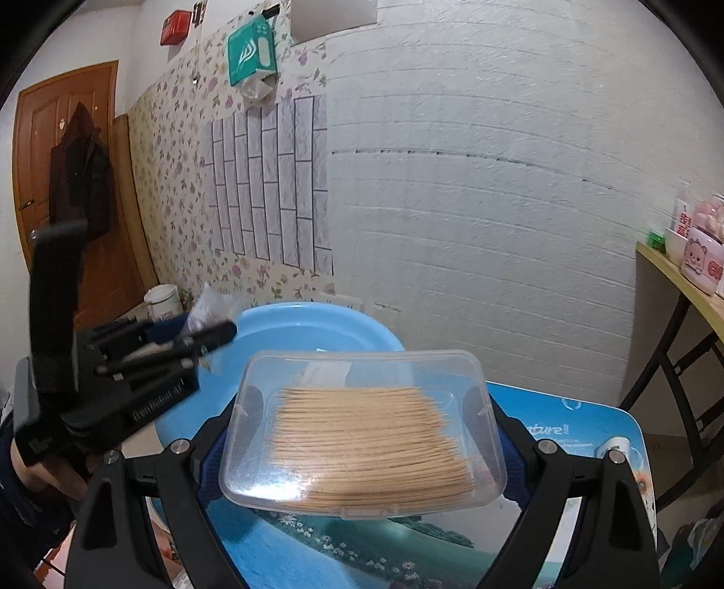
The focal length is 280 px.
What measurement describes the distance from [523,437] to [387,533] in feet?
0.656

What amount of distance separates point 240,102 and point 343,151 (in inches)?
19.78

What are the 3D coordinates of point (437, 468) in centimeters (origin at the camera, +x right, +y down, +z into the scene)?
(2.3, 4.9, 7.5)

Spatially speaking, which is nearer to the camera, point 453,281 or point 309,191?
point 453,281

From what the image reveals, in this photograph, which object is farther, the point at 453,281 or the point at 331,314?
the point at 453,281

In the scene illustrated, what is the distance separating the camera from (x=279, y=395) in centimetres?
9.7

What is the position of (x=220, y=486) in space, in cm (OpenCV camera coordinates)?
(-4.5, 5.6, 6.6)

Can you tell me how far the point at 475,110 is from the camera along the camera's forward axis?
0.492 meters

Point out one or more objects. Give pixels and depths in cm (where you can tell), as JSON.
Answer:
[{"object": "picture-printed table", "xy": [566, 435], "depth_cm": 25.9}, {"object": "basin", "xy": [290, 326], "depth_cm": 35.5}, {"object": "clear plastic toothpick box", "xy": [362, 435]}, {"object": "brown door", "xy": [38, 170]}]

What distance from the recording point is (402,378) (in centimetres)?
10.3

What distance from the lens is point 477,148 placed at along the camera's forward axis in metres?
0.544

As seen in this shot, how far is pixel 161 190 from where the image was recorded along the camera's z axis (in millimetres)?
1178

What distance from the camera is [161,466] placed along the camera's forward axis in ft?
0.176

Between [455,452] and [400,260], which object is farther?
[400,260]

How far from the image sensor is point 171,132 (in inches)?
36.84

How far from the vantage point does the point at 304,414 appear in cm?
9.1

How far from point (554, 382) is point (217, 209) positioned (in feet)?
4.806

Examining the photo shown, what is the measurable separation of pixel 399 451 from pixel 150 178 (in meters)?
1.934
